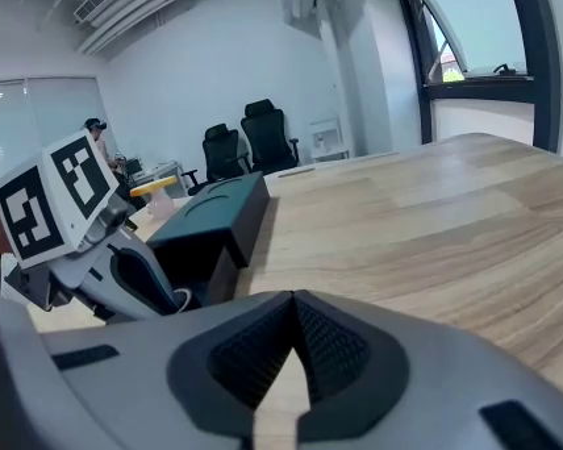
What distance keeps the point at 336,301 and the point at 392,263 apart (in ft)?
0.49

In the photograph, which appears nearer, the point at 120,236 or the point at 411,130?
the point at 120,236

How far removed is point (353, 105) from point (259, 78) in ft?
3.77

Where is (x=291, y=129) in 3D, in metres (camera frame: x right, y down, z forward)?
(0.112, -1.165, 2.252)

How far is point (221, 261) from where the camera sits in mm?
231

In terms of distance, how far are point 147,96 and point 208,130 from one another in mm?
1083

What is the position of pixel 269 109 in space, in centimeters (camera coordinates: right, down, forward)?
(-16.3, -134.1, 208.9)

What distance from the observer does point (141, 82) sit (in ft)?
6.57

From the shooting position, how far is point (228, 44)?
1748 mm

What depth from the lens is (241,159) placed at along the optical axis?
234.5 cm

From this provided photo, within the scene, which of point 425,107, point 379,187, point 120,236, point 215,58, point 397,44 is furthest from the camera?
point 215,58

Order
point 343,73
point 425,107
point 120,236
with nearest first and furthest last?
point 120,236 < point 425,107 < point 343,73

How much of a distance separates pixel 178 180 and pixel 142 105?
1.19m

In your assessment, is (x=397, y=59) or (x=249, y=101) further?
(x=249, y=101)

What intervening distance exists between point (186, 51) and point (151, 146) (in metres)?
1.39

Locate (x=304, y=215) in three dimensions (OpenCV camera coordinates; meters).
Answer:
(0.042, -0.018, 0.362)

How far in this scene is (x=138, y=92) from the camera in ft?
6.81

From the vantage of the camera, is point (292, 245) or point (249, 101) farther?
point (249, 101)

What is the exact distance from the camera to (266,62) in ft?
6.07

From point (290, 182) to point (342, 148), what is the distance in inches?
69.15

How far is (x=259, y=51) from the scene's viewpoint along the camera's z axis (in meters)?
1.79

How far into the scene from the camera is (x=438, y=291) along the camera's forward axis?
155 millimetres

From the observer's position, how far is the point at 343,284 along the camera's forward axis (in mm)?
205
